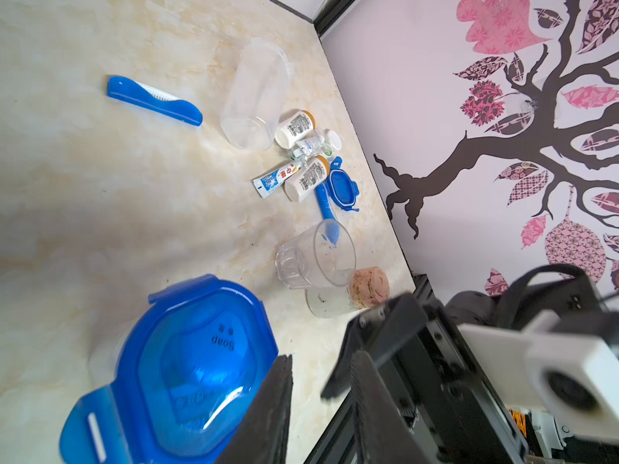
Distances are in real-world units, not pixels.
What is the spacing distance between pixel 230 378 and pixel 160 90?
0.320m

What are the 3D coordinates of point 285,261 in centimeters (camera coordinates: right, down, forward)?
(-3.2, 3.7, 36.0)

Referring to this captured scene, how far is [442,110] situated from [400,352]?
616mm

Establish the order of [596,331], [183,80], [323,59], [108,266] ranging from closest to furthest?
1. [596,331]
2. [108,266]
3. [183,80]
4. [323,59]

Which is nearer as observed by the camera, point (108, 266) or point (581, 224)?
point (108, 266)

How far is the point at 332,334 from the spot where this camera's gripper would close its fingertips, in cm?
34.9

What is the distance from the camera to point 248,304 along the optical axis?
172mm

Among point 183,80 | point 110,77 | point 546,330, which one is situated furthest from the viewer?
point 183,80

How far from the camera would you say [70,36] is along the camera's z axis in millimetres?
267

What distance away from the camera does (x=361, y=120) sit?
0.754 metres

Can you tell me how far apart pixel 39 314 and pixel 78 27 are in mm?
270

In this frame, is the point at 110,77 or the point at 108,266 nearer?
the point at 108,266

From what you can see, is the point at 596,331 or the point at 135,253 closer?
the point at 596,331

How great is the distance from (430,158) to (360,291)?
0.483m

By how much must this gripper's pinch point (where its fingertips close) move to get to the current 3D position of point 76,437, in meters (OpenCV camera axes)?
(-0.096, 0.029, 0.013)

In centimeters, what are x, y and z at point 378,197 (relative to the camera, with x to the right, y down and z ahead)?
(18.5, -8.6, 67.7)

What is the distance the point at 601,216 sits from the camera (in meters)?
0.498

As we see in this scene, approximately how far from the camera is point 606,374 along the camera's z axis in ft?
0.346

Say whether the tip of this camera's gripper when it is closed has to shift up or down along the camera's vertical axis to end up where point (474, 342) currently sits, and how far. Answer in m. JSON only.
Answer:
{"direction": "down", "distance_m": 0.024}

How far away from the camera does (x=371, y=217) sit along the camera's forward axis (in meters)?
0.625

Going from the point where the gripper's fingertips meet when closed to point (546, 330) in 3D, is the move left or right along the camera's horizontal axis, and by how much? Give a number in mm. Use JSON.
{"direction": "right", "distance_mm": 127}

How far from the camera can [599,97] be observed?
1.500 feet

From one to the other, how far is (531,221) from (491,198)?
0.302 ft

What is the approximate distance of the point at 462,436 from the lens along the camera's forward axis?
17.3 centimetres

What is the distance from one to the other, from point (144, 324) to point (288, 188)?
1.051 ft

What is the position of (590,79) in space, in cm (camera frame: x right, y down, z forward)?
(53.2, -27.1, 45.8)

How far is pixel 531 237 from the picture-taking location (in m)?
0.577
